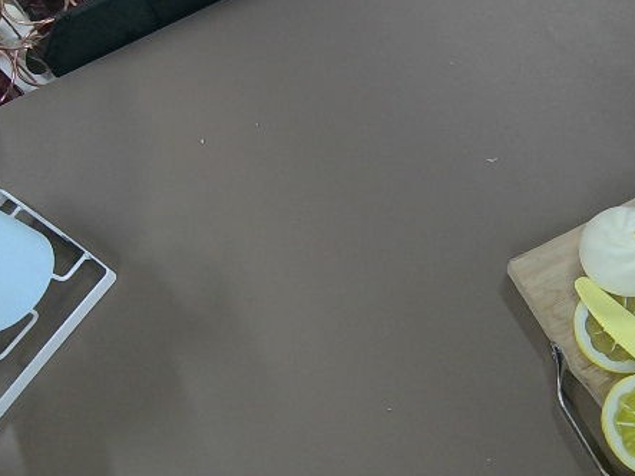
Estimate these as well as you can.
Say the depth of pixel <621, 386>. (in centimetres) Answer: 39.0 centimetres
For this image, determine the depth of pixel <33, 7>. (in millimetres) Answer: 660 millimetres
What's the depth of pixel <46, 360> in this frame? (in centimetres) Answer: 49.3 centimetres
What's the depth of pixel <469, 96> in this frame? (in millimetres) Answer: 523 millimetres
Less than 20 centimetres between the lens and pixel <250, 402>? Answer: No
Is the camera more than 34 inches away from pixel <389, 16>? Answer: No
